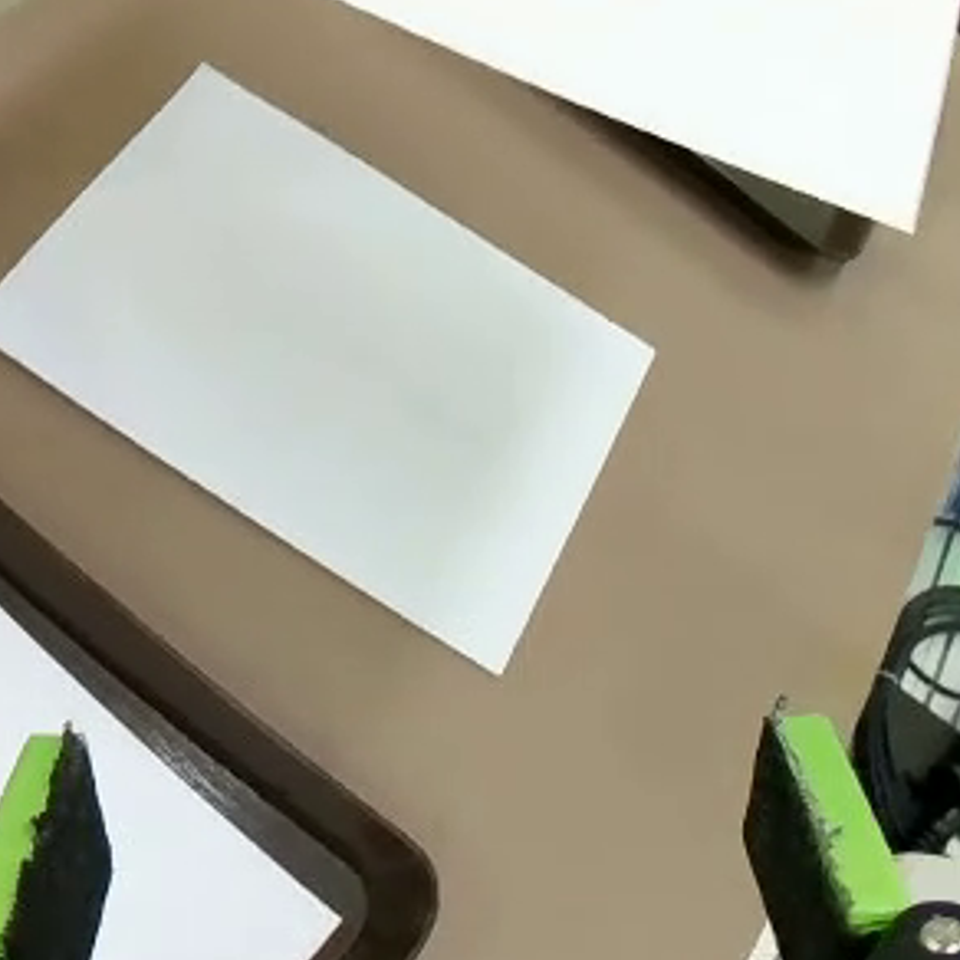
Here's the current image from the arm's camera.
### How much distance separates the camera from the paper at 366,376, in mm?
Roughly 585 millimetres.

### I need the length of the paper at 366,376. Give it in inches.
Roughly 11.8 inches.

